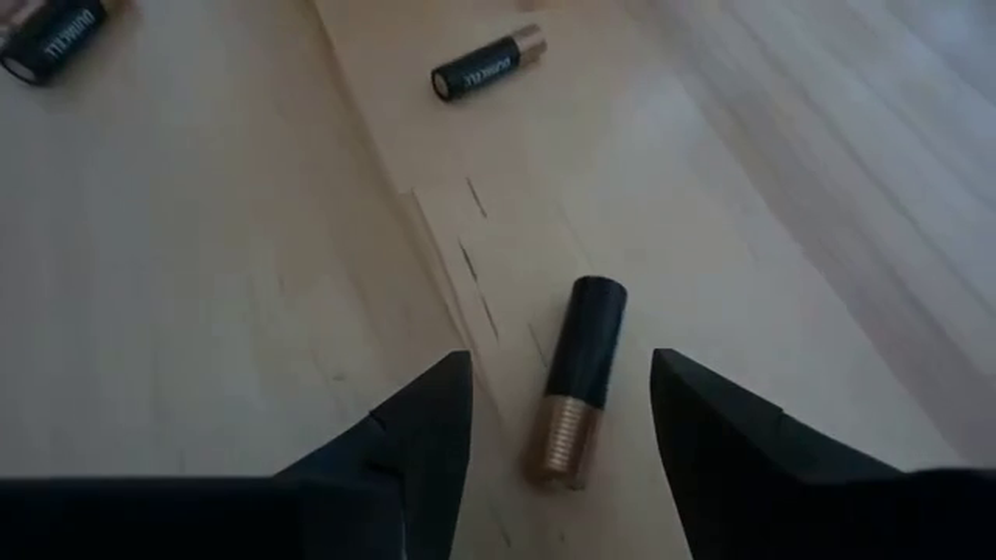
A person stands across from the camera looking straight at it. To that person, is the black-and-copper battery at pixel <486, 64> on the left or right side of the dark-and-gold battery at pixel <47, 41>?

Left

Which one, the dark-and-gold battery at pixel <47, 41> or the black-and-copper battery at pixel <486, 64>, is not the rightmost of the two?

The dark-and-gold battery

